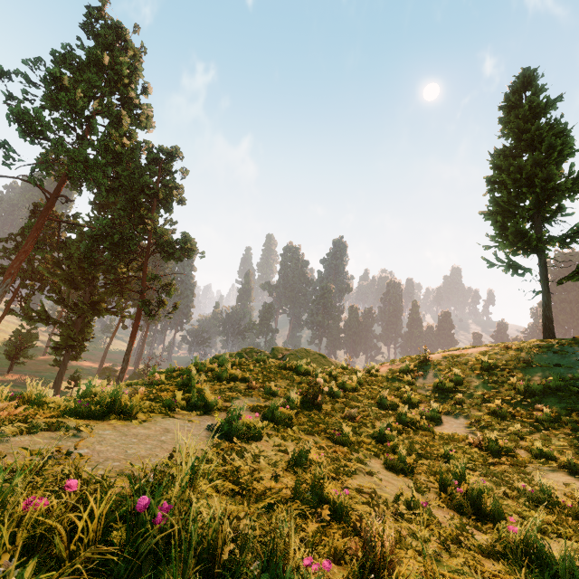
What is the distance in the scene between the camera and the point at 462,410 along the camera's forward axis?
30.0 ft

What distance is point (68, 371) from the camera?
5806cm

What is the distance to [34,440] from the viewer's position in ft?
8.78

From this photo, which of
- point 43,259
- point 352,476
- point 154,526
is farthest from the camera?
point 43,259

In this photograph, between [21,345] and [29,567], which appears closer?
[29,567]

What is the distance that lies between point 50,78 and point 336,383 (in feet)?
120

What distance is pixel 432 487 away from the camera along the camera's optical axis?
164 inches

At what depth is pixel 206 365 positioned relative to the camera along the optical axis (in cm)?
1003

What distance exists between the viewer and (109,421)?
13.2 ft

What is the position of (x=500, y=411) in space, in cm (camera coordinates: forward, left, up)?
(847, -618, -356)

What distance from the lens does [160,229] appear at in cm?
2956

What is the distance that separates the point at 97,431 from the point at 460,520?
4.06 m

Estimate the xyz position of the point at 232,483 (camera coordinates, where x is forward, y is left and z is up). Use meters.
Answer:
(2.48, 0.48, -1.66)

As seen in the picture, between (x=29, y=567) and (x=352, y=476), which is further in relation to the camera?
(x=352, y=476)

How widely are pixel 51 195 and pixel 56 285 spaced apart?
15462 millimetres

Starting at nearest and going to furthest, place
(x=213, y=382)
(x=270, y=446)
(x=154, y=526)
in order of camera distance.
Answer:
(x=154, y=526) → (x=270, y=446) → (x=213, y=382)

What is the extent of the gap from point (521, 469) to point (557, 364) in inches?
276

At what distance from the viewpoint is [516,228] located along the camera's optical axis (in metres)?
14.3

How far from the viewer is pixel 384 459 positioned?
4855mm

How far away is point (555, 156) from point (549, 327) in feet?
28.0

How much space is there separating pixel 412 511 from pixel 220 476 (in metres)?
2.10

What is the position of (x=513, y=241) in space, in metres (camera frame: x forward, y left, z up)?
(16.06, -12.42, 2.69)

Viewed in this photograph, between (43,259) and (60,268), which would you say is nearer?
(60,268)
